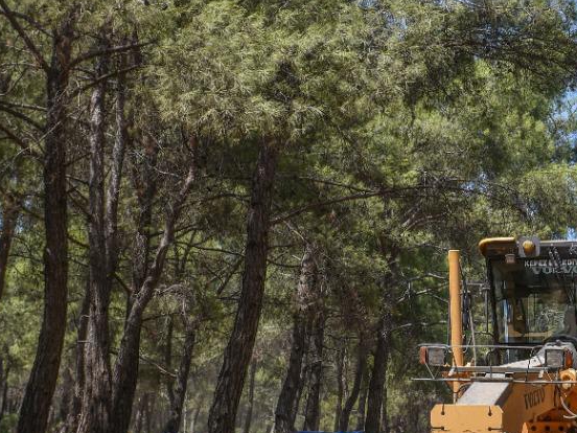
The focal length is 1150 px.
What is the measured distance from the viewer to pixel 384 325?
27.9 metres

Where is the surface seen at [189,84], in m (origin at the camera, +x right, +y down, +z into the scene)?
(-1.11, -1.49, 13.13)

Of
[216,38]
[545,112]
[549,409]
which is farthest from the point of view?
[545,112]

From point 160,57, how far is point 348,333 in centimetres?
1185

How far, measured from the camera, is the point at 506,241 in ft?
35.0

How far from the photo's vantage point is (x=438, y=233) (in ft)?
78.1

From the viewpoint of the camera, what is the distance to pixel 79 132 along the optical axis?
16.0 metres

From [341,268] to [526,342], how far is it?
10.2m

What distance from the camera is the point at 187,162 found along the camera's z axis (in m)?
18.5

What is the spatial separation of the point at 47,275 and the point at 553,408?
7.34m

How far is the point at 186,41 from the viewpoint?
522 inches

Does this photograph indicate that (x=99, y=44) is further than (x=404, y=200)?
No

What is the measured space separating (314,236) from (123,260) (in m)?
9.12

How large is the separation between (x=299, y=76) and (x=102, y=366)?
5.90 metres

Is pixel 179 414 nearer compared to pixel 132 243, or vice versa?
pixel 132 243

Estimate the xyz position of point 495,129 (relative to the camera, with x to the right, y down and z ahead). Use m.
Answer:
(4.54, -1.90, 25.10)

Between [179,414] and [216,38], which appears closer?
[216,38]

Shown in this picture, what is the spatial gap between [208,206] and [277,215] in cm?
191

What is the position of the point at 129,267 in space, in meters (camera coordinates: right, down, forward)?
(-4.05, 1.30, 29.49)

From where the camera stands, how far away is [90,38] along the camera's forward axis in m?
14.7

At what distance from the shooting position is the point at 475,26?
1559cm

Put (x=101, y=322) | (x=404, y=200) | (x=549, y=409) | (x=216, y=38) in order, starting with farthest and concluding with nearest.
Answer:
(x=404, y=200) → (x=101, y=322) → (x=216, y=38) → (x=549, y=409)

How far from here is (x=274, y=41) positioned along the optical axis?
530 inches
